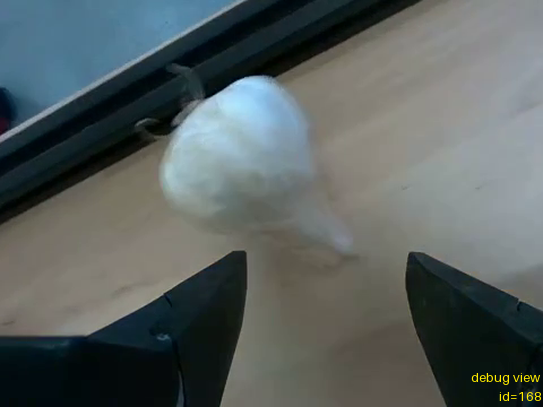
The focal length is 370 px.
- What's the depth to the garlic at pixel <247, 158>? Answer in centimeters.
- 10.0 cm from the camera.
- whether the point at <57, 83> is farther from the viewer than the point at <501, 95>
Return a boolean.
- true
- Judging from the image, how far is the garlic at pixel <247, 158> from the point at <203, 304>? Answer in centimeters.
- About 4.0 cm apart.
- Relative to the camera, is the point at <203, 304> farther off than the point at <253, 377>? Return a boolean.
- false
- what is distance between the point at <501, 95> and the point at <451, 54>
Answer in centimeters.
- About 2.2 cm apart.
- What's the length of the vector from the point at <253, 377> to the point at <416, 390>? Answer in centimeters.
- Straight line: 5.8 cm.
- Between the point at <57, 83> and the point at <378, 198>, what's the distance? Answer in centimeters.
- Roughly 15.3 cm.
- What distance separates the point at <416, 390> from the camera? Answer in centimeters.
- Close to 12.1 cm.
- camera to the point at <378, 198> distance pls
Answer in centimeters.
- 13.0 cm from the camera.
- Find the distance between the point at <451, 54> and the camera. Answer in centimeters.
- That's 12.8 cm.
